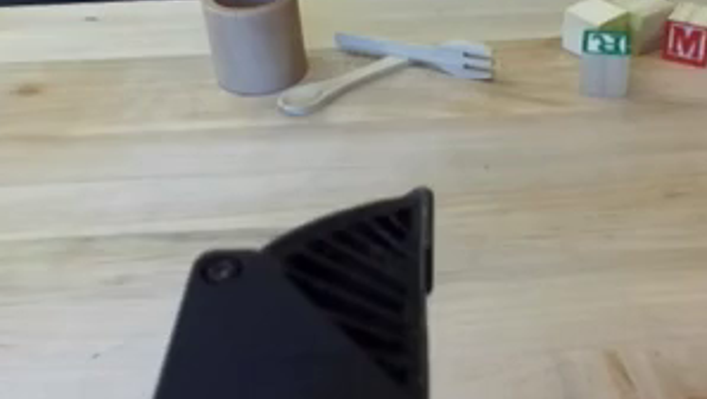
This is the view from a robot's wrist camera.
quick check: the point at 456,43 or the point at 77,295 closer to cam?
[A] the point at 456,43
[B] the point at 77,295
B
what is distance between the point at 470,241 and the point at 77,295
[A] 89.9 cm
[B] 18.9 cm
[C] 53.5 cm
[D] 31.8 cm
B
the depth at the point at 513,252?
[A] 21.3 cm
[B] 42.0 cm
B
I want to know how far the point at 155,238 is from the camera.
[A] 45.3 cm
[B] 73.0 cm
A
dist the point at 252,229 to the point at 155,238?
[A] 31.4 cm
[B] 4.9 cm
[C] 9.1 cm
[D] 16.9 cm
B
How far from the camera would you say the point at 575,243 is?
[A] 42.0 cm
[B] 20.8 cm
A
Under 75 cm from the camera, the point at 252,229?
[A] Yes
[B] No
A
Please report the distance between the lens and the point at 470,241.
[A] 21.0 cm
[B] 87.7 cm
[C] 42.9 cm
C
